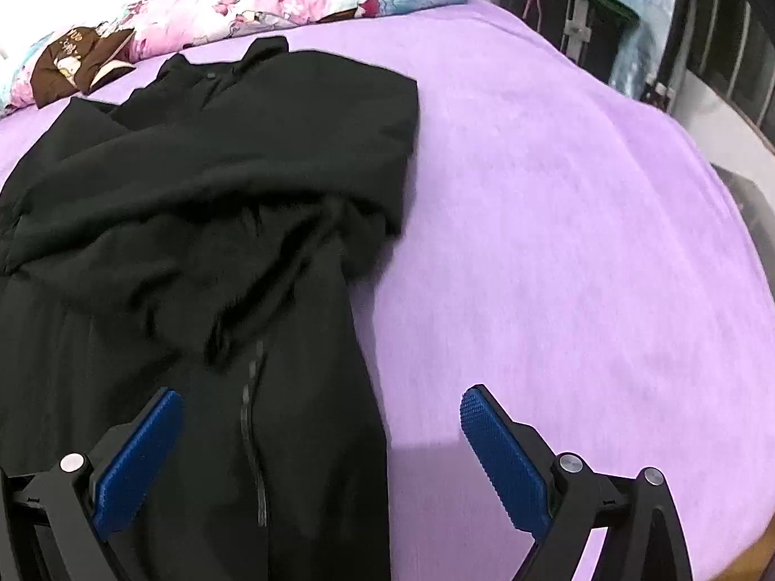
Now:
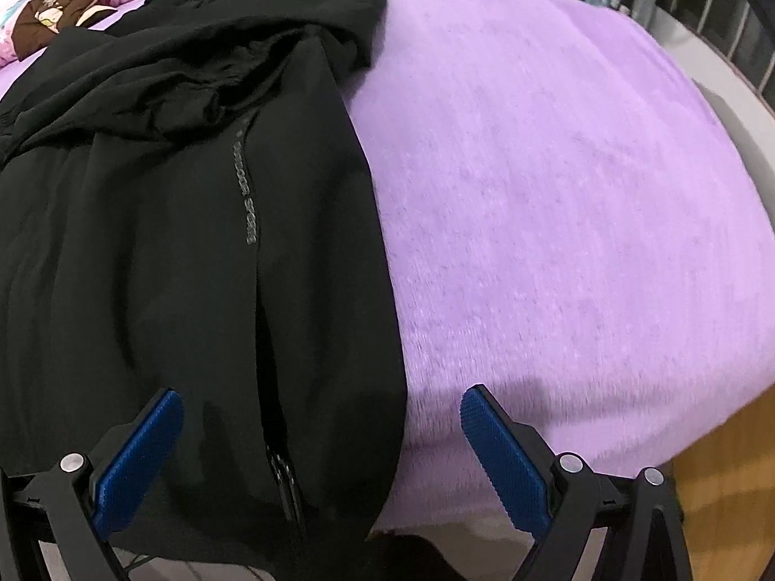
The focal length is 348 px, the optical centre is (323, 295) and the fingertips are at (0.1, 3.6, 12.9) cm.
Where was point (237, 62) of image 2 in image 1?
[243, 251]
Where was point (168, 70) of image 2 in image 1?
[164, 246]
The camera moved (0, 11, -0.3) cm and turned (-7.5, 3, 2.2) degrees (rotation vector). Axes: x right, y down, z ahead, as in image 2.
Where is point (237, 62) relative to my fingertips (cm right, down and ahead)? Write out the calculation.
In image 1: (243, 251)
Lens distortion: too large to triangulate
Estimated depth ≈ 19.8 cm
Right of the camera ≈ -6.0 cm
Down from the camera ≈ -16.3 cm
From the fingertips = (right, down, depth) − fingertips = (-6.0, -16.3, 19.8) − (0.1, 3.6, 12.9) = (-6.1, -19.9, 6.9) cm
Would closing now pinch that exact spot? no
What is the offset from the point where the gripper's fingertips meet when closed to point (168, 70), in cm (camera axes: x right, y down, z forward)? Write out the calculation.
In image 1: (164, 246)
Lens distortion: too large to triangulate
Estimated depth ≈ 20.2 cm
Right of the camera ≈ -11.7 cm
Down from the camera ≈ -17.0 cm
From the fingertips = (right, down, depth) − fingertips = (-11.7, -17.0, 20.2) − (0.1, 3.6, 12.9) = (-11.8, -20.6, 7.3) cm
Would closing now pinch that exact spot? no
